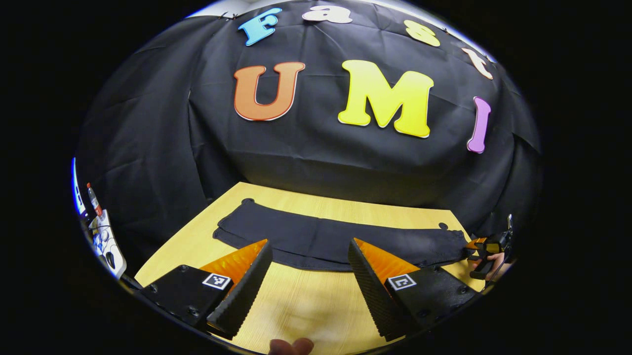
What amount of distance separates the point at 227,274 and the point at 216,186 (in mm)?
841

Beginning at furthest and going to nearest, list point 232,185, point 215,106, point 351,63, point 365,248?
point 232,185 > point 215,106 > point 351,63 > point 365,248

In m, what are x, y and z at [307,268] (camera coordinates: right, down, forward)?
(-0.018, 0.246, 0.332)

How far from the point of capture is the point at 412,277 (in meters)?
0.063

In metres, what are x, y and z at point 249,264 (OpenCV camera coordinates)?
(-0.049, 0.070, 0.094)

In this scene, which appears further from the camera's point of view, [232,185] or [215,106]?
[232,185]

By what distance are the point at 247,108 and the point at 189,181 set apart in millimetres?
523

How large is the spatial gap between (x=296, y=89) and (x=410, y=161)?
1.696 feet

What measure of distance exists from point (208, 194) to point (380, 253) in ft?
3.031

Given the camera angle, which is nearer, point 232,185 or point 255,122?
point 255,122

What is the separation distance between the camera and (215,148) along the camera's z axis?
0.655m

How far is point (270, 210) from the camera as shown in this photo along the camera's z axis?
555mm

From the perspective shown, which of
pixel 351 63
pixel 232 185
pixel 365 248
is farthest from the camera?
pixel 232 185

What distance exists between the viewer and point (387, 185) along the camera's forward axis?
59.1cm

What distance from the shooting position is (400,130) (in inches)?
18.53

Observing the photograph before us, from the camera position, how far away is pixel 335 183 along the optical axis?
2.046ft

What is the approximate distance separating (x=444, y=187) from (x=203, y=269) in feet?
2.676

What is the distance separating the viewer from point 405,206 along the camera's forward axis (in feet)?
2.103

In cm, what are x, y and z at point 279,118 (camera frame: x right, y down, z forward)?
(-13.3, -26.5, 54.1)

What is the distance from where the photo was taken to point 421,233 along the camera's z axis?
44.6 cm

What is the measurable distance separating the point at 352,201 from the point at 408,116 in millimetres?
464

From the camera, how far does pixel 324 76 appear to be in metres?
0.445

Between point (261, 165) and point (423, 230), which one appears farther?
point (261, 165)
